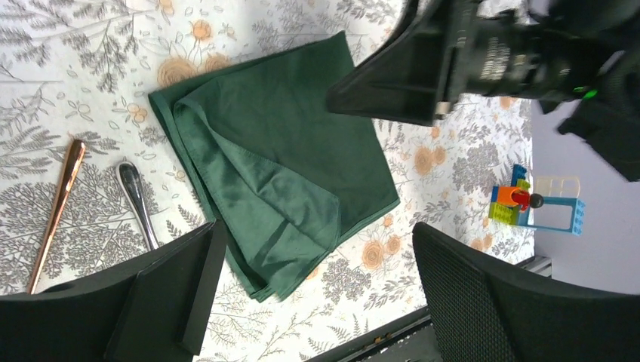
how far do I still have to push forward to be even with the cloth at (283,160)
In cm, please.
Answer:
18.2 centimeters
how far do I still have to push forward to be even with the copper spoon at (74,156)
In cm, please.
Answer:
10.8 centimeters
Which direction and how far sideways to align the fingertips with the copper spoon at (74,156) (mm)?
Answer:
left 205 millimeters
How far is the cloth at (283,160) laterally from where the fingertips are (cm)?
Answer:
left 4.2 centimeters
